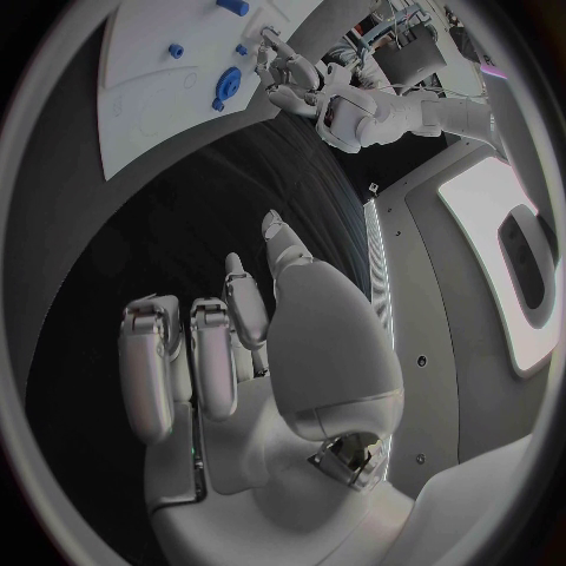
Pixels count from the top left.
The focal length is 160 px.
Operator: I need to know which of the point at (277, 155) and the point at (348, 248) is farther from the camera.
Robot: the point at (348, 248)
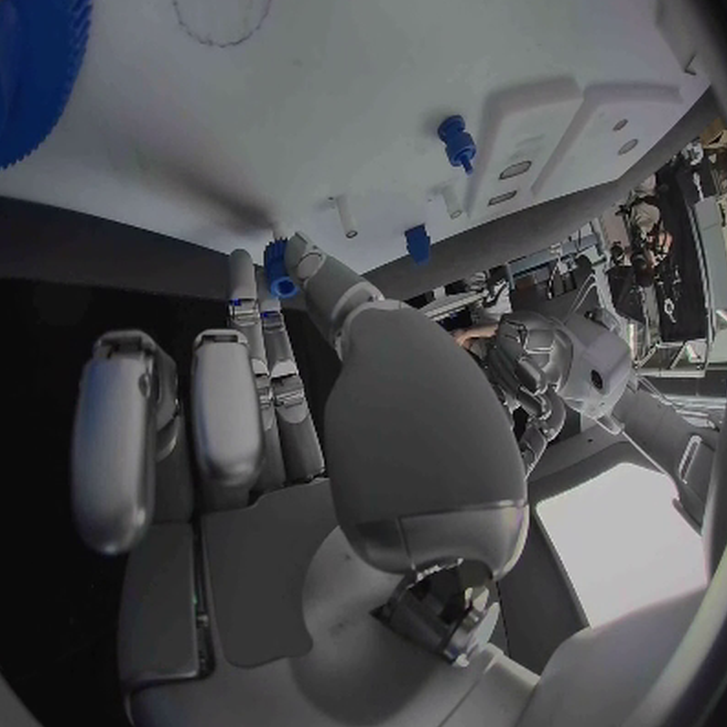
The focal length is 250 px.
Operator: I need to know which of the point at (262, 151) and the point at (262, 209) is farther from the camera.
Robot: the point at (262, 209)
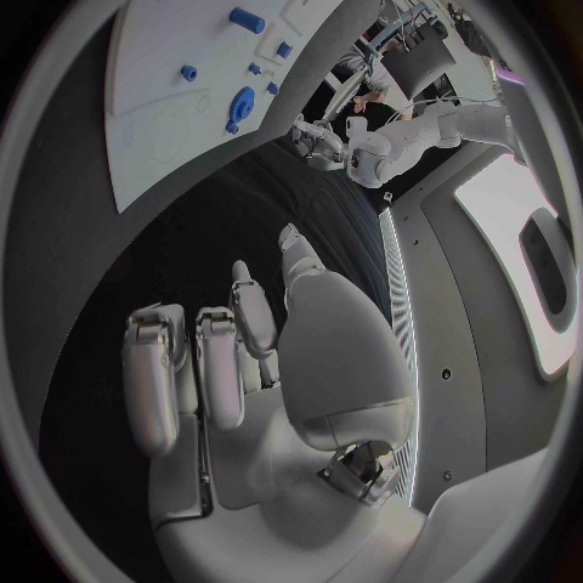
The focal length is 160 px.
Operator: I need to know which of the point at (417, 313) and the point at (194, 135) is farther from the camera.
Robot: the point at (417, 313)
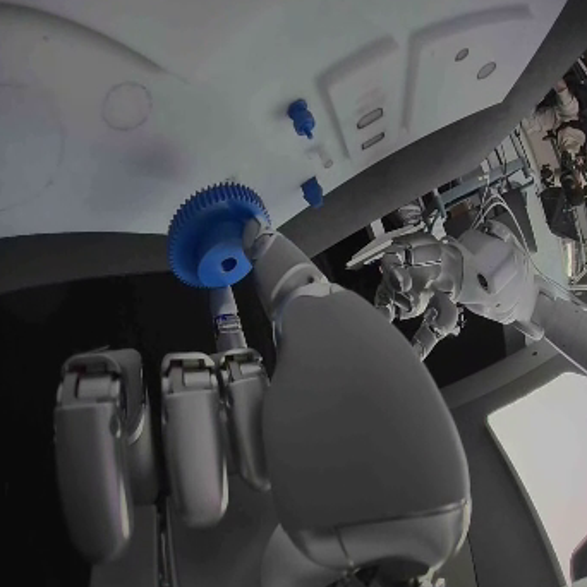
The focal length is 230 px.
Operator: I need to know which of the point at (486, 419) and the point at (290, 88) is farther from the camera.
Robot: the point at (486, 419)
